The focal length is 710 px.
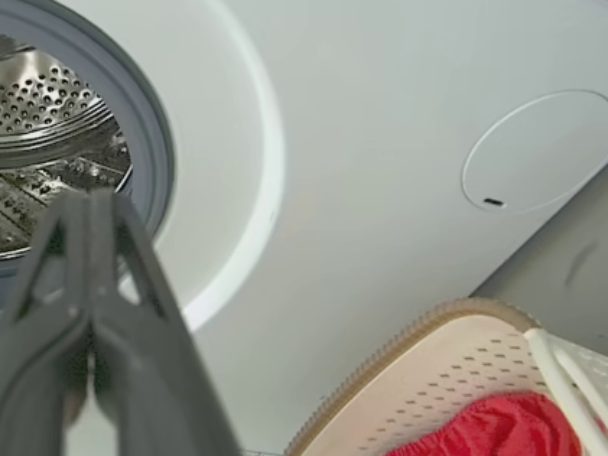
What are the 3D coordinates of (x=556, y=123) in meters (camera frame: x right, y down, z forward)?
(0.173, -0.076, 0.579)

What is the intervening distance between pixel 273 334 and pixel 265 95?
25.2 centimetres

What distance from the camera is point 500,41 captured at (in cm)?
51.3

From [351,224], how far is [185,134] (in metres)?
0.16

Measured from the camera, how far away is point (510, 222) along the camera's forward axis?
2.118 ft

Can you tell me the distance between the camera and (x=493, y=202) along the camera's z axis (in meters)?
0.62

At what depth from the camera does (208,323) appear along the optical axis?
631mm

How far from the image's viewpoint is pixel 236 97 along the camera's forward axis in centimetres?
50.0

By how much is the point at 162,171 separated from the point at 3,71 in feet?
1.41

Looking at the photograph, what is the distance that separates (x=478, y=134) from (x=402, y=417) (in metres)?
0.24

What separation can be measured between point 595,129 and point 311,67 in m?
0.23

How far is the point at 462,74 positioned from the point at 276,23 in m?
0.14

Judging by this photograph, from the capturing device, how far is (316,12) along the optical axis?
454 millimetres

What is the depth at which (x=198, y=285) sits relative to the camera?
24.36 inches

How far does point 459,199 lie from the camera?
0.61 m

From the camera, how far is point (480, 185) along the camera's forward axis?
1.980ft

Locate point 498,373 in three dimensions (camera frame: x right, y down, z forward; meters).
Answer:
(0.138, 0.108, 0.611)

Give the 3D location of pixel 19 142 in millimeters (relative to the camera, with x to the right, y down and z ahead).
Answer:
(-375, -114, 903)
